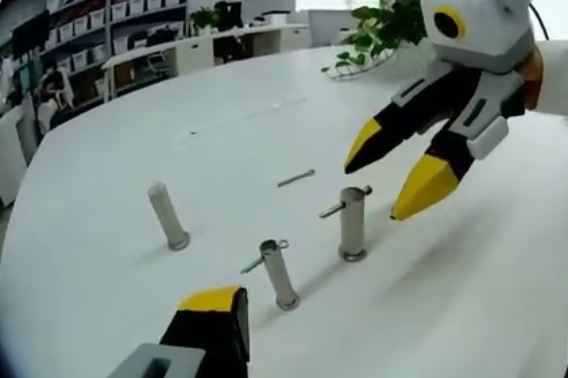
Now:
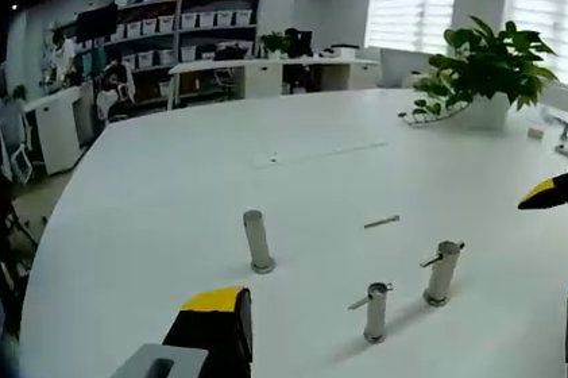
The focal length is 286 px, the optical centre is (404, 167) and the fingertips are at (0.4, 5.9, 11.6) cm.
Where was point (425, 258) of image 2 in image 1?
[326, 208]
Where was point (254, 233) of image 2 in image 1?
[162, 209]
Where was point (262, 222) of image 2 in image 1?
[168, 195]
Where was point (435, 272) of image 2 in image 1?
[342, 223]
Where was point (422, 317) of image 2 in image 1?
[340, 275]
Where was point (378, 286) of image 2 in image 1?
[269, 244]
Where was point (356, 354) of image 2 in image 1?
[269, 324]
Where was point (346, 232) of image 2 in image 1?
[258, 194]
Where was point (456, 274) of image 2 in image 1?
[368, 223]
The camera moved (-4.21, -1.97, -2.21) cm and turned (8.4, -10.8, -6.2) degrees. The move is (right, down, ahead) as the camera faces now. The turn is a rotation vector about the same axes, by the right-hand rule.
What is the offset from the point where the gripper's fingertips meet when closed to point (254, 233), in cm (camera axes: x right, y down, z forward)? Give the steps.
Same point in image 1: (162, 209)
Lens distortion: too large to triangulate
Depth ≈ 23.5 cm
Right of the camera ≈ -14.0 cm
Down from the camera ≈ 6.2 cm
Offset = (right, down, depth) - fingertips = (-14.0, 6.2, 23.5) - (0.4, 5.9, 11.6) = (-14.4, 0.3, 11.9) cm
Would closing now pinch that exact spot? no
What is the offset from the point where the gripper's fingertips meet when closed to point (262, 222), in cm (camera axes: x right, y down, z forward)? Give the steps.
Same point in image 1: (168, 195)
Lens distortion: too large to triangulate
Depth ≈ 24.1 cm
Right of the camera ≈ -13.3 cm
Down from the camera ≈ 5.1 cm
Offset = (right, down, depth) - fingertips = (-13.3, 5.1, 24.1) - (0.4, 5.9, 11.6) = (-13.7, -0.8, 12.5) cm
Would closing now pinch that exact spot? no
